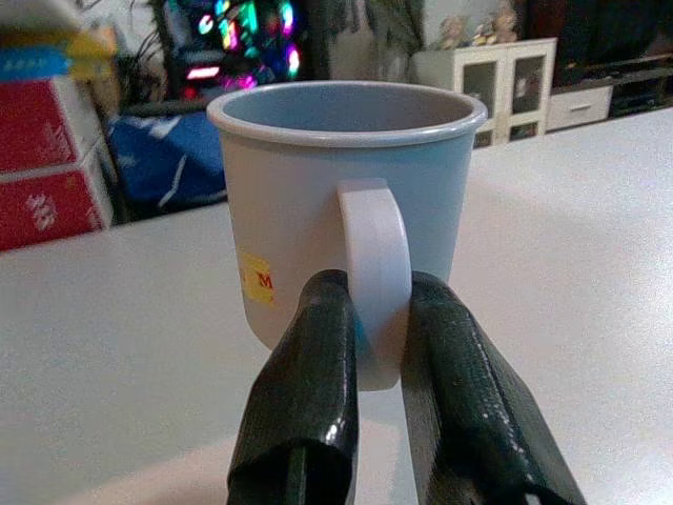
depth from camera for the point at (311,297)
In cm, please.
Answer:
Roughly 8.9 centimeters from the viewpoint.
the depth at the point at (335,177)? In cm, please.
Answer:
Its depth is about 10.5 centimeters.
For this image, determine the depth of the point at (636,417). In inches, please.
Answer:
9.3 inches from the camera.
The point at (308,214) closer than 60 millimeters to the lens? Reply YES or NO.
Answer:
NO
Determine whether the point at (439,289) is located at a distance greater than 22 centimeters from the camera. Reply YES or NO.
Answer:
NO
